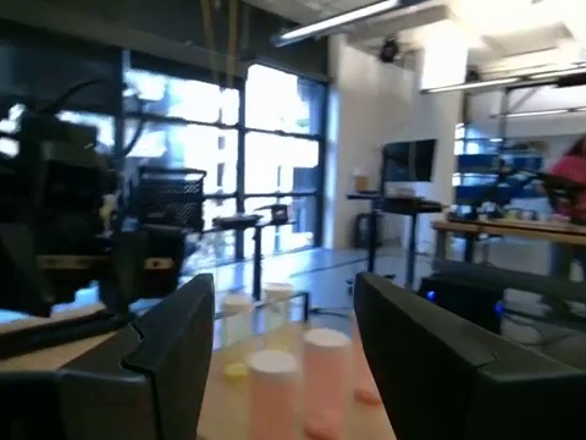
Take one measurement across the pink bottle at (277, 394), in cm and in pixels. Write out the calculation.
Actual size ~ 2.4 cm
Opposite edges: (250, 394), (296, 394)
Size in the image = 296 - 250 = 46 px
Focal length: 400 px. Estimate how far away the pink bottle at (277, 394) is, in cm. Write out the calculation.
Distance from the camera = focal length * actual size / size in the image = 400 * 2.4 / 46 = 20.9 cm
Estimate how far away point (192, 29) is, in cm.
397.0
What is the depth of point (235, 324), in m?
0.30
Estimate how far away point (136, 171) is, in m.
2.36
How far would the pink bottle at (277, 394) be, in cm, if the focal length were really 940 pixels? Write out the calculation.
Distance from the camera = focal length * actual size / size in the image = 940 * 2.4 / 46 = 49.0 cm
